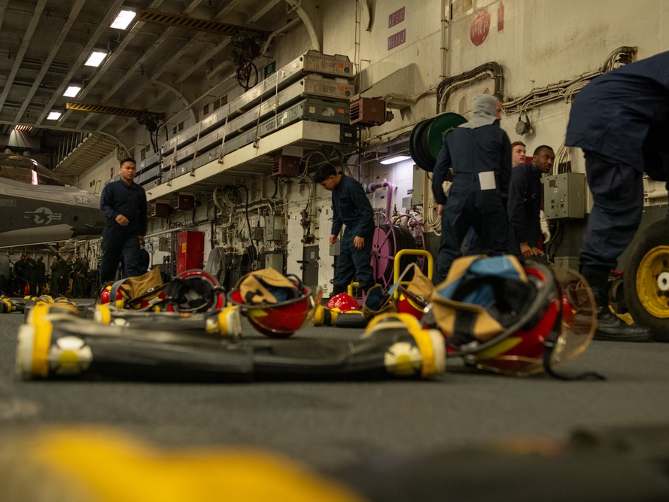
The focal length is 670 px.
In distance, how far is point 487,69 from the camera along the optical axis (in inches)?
309

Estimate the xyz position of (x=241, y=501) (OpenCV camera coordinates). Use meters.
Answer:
(-0.08, 0.21, 0.55)

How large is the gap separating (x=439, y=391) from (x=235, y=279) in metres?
12.7

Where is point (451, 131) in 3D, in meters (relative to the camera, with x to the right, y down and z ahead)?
(0.83, -0.86, 4.75)

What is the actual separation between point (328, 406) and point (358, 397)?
5.5 inches

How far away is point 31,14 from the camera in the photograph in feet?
42.5

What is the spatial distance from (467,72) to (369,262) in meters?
3.42

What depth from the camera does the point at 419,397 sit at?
1.56 metres

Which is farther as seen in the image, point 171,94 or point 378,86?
point 171,94

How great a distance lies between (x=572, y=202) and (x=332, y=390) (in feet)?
17.7

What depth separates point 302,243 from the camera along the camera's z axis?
11837 mm

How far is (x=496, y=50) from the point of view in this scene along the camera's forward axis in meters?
7.86

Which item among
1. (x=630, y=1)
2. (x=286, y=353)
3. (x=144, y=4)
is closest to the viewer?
(x=286, y=353)

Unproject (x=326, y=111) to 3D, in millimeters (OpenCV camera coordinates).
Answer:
(-121, -2052, 9831)

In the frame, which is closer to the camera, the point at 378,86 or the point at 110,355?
the point at 110,355

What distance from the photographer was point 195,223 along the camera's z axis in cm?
1694

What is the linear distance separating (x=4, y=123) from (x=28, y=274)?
9.63m

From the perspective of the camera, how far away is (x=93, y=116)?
2020 centimetres

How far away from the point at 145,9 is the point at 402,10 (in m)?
4.93

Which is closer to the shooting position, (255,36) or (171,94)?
(255,36)

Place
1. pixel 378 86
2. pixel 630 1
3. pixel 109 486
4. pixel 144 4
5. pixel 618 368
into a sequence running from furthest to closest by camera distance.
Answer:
pixel 144 4 → pixel 378 86 → pixel 630 1 → pixel 618 368 → pixel 109 486

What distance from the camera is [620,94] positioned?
3520mm

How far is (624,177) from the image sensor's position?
342cm
